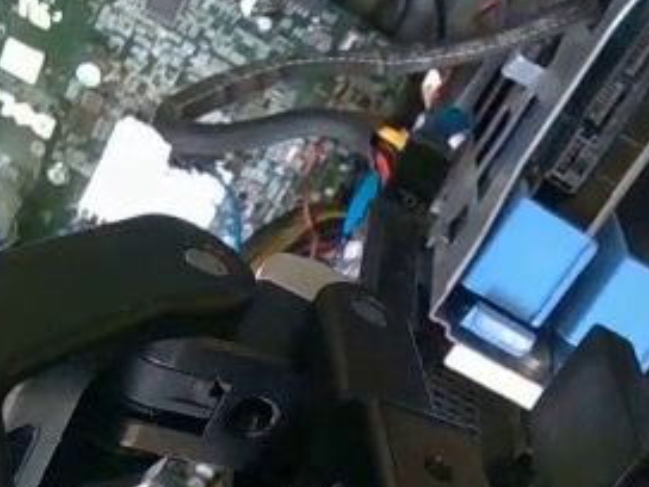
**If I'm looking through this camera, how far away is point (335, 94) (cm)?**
The depth is 34.8 centimeters.

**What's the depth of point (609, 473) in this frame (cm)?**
Somewhere near 12.2 centimeters.

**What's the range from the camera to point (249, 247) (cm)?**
31.2 centimeters or so.

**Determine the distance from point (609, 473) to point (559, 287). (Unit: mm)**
Estimated: 100 millimeters.

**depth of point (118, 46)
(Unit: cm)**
35.4 centimeters.

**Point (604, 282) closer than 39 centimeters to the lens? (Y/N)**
Y.

